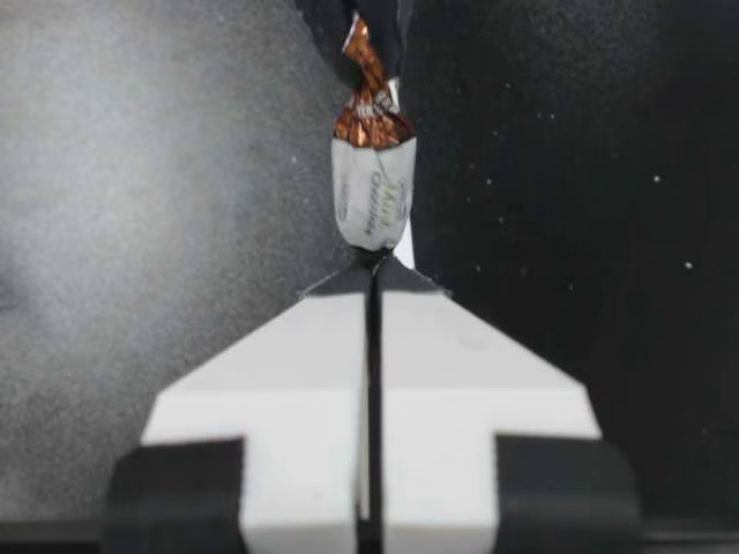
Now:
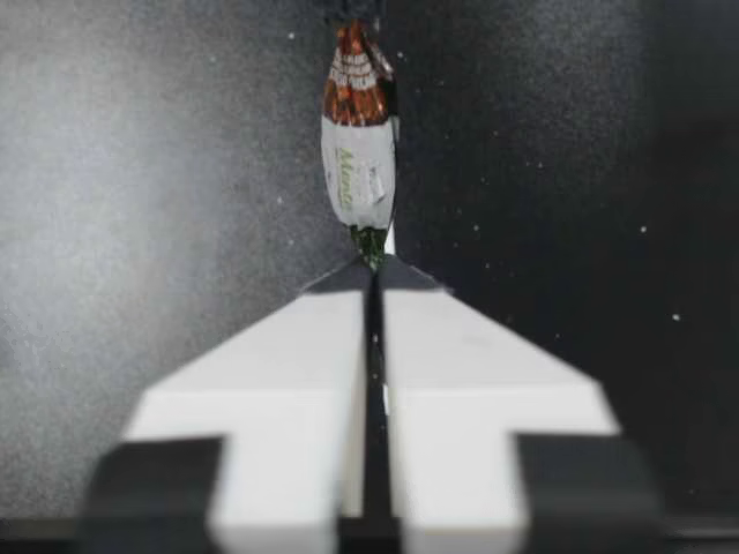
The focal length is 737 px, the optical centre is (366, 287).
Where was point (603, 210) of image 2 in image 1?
[616, 160]
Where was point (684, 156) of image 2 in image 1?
[698, 102]
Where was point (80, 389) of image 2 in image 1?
[111, 349]
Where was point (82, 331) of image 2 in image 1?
[109, 294]
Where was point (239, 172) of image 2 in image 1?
[253, 133]
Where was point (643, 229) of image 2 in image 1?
[656, 177]
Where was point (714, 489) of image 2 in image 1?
[724, 430]
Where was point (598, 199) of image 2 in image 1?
[611, 148]
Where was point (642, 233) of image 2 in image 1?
[655, 182]
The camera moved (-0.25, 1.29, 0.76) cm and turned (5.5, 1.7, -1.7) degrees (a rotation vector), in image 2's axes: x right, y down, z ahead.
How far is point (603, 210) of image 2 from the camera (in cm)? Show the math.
Same point in image 1: (616, 160)
Lens distortion: small
Corrected for the turn = (616, 160) rotated by (-5.5, -1.7, 1.7) degrees = (592, 240)
Parallax in y = 240 - 210 = 30 px
Pixels from centre = 240 - 287 = -47 px
Depth = (focal length * move down - pixels from centre * move ahead) / parallax = (737 * 1.29 - (-47) * 0.76) / 30 = (950.73 - (-35.72)) / 30 = 986.45 / 30 = 32.9 cm
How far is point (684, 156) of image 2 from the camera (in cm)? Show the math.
Same point in image 1: (698, 102)
Lens distortion: small
Corrected for the turn = (698, 102) rotated by (-5.5, -1.7, 1.7) degrees = (670, 187)
Parallax in y = 187 - 156 = 31 px
Pixels from centre = 187 - 287 = -100 px
Depth = (focal length * move down - pixels from centre * move ahead) / parallax = (737 * 1.29 - (-100) * 0.76) / 31 = (950.73 - (-76)) / 31 = 1026.73 / 31 = 33.1 cm
